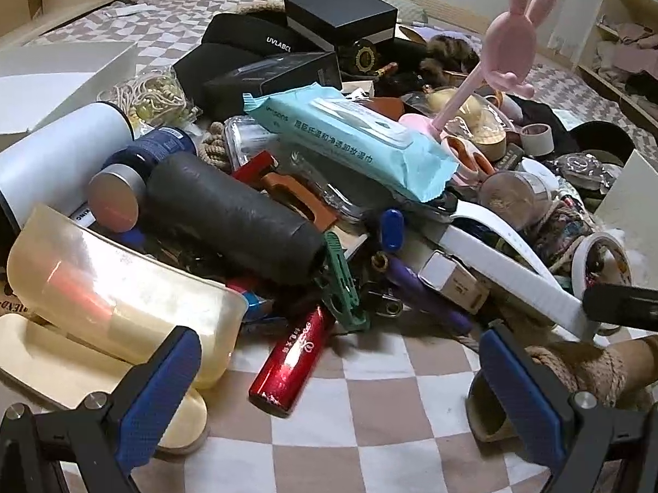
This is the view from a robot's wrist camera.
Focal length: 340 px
How broad is the red tube seen at <278, 384>?
2.2 cm
Out of the checkered cloth seen at <375, 473> and the black box seen at <287, 72>, which is closer in?
the checkered cloth
From the camera's point of view, is the red tube seen at <278, 384> or the blue wipes pack farther away?
the blue wipes pack
